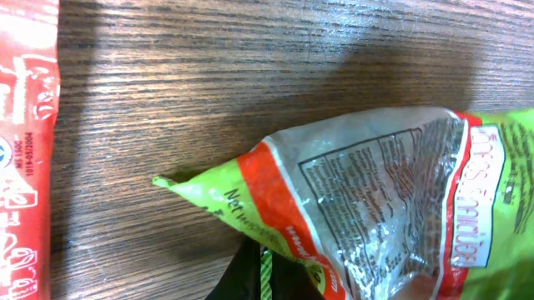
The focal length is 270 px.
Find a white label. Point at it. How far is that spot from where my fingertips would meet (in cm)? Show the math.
Where the fingertips would meet: pixel (264, 246), depth ≈ 9.5 cm
White label: pixel (481, 173), depth ≈ 9.5 cm
Ahead = object depth - fingertip depth = 9.5 - 9.5 = 0.0 cm
Right of the fingertips ≈ 7.7 cm
Down from the fingertips ≈ -2.6 cm
Total distance = √(ahead² + right² + down²) = √(0.0² + 7.7² + (-2.6)²) = 8.1 cm
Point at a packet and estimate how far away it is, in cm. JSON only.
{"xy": [382, 192], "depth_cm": 8.5}
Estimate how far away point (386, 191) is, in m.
0.086
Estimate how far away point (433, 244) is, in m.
0.097
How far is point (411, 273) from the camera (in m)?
0.097
